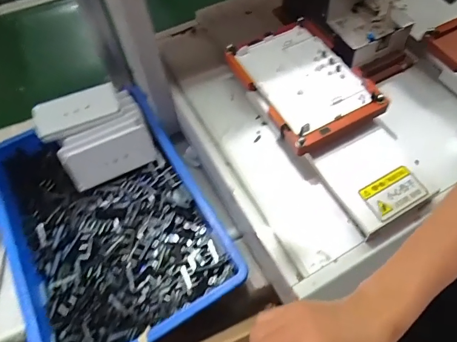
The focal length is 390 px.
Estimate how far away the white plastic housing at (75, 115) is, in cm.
69.5
